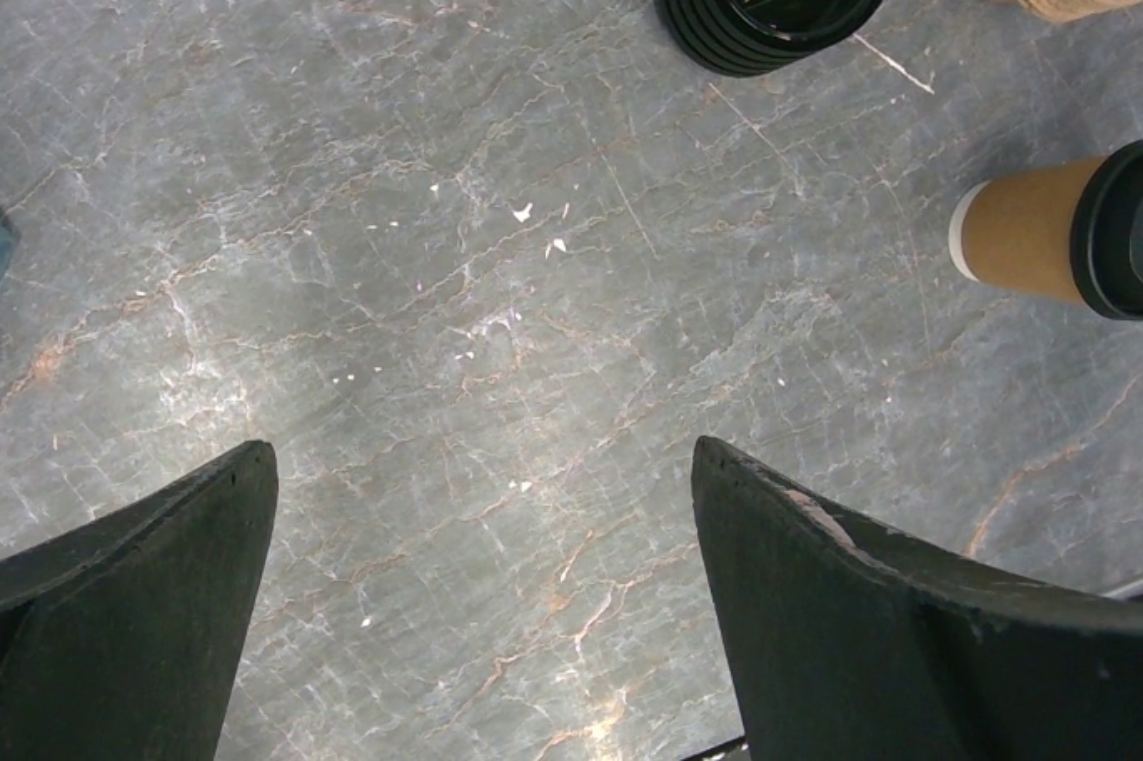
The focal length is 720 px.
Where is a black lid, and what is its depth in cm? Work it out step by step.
Location: (1130, 217)
Opposite edges: (1128, 146), (1128, 319)
Size in the image = 319 - 146 = 173 px
Real size ≈ 8.3 cm
Depth = focal length · real size / size in the image = 720 · 8.3 / 173 = 34.5 cm
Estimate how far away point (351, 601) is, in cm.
37.7
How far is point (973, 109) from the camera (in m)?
0.421
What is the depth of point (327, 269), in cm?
34.5
